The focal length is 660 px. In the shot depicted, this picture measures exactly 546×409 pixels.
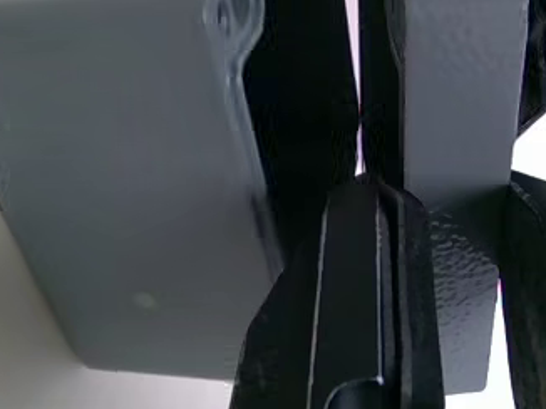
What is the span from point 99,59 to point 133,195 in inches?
0.79

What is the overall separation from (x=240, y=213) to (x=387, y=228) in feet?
0.07

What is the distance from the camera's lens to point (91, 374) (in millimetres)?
121

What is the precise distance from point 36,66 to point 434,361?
0.06 m

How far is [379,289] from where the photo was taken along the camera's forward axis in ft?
0.23

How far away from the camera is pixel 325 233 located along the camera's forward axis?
0.08 m

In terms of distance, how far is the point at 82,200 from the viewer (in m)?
0.09

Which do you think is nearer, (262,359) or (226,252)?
(262,359)

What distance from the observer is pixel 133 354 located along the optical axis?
4.45 inches

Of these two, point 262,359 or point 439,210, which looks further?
point 439,210

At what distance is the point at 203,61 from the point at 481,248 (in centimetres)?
4.7

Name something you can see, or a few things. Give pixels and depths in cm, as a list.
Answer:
- lid (459, 22): 7.6 cm
- box (113, 123): 8.5 cm

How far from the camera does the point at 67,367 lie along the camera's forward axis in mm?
115

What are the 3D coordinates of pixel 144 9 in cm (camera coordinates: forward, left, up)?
(7.6, 1.5, 2.3)

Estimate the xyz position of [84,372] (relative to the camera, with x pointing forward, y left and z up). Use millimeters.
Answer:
(120, 32, -29)

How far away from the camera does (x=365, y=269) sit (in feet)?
0.23

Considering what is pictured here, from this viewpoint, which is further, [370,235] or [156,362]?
[156,362]

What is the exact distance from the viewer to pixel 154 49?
3.07 inches
